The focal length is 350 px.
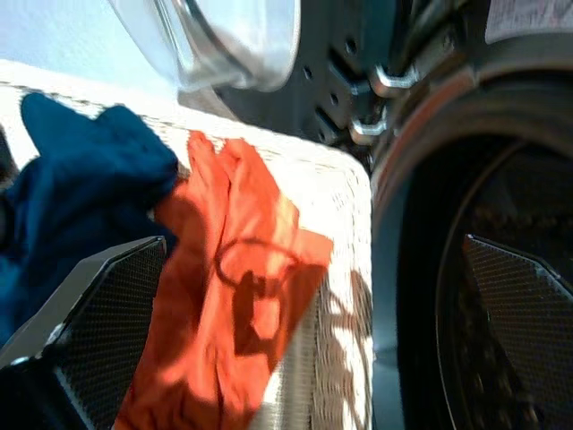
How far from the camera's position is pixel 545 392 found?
3.05 inches

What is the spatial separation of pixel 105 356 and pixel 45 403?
0.01 metres

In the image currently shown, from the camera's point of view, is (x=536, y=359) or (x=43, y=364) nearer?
(x=43, y=364)

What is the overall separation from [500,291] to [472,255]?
0.01m

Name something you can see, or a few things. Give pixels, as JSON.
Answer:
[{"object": "red-orange garment", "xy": [233, 295]}]

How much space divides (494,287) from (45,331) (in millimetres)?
102

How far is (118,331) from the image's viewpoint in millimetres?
77

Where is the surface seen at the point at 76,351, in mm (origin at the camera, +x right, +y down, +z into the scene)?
(-37, 24, 61)

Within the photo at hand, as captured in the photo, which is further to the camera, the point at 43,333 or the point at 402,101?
the point at 402,101

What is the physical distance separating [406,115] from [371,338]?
16.0cm

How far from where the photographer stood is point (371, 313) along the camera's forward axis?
267 millimetres

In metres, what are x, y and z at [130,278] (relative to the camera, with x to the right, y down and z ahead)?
(-0.037, 0.015, 0.083)

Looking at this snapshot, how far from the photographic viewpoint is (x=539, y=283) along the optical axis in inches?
3.04

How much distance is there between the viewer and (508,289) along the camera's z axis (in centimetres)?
8.7

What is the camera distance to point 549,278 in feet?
0.25

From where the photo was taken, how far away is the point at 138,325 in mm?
87

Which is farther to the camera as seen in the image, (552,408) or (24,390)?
(552,408)

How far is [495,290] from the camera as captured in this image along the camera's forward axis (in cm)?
9.3
